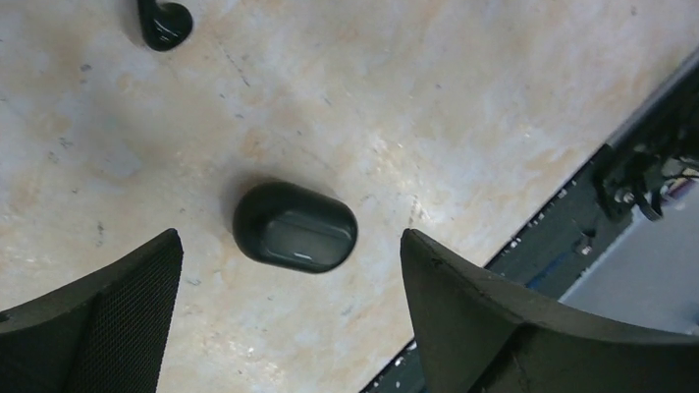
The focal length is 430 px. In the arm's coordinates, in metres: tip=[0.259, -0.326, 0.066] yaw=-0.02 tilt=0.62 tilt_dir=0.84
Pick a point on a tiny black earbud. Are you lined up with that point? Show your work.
Tiny black earbud: at (164, 18)
Where the gripper would land if lowered vertically: (249, 193)
Gap right in the image ≈ -0.029 m
Gap up in the image ≈ 0.072 m
Image right, in the arm's axes = (cos(yaw), sin(yaw)) = (cos(-0.02), sin(-0.02)) = (1.000, -0.020)
Image up, in the arm's axes = (-sin(yaw), cos(yaw)) = (0.020, 1.000)
Move = gap right · image right + gap up · image up = -0.029 · (1.000, -0.020) + 0.072 · (0.020, 1.000) = (-0.028, 0.073) m
Target = tip + move = (0.259, -0.326) + (-0.028, 0.073) = (0.231, -0.253) m
Length of the move = √((-0.028)² + 0.073²) = 0.078 m
Lined up (within 0.02 m)? 0.078 ≥ 0.02, so no
